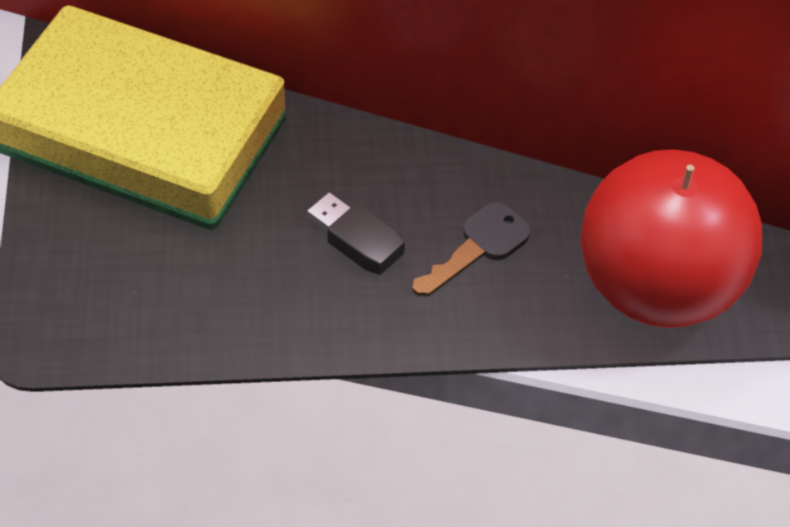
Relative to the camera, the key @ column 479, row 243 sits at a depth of 0.575 m.
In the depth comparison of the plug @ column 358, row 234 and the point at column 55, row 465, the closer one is the plug @ column 358, row 234.
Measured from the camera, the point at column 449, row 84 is 0.588 m away.
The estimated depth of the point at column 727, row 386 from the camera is 0.548 m.
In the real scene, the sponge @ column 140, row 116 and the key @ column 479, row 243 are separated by 0.136 m, point to point.
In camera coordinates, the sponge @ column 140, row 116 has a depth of 0.580 m.
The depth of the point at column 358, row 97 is 0.612 m.
